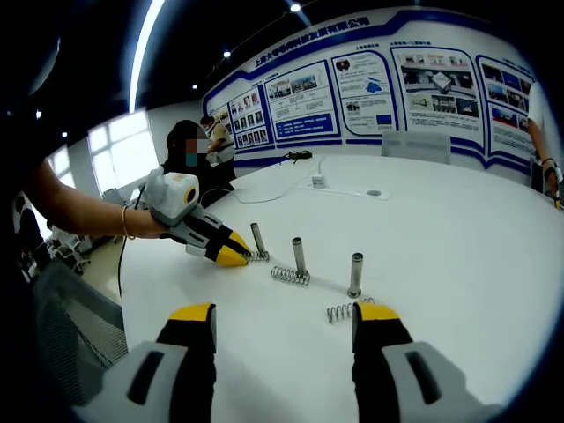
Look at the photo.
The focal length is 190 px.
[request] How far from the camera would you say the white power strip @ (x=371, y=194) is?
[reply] 44.7 cm
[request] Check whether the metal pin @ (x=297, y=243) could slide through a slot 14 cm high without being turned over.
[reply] yes
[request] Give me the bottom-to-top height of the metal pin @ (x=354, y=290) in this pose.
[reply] 5.7 cm
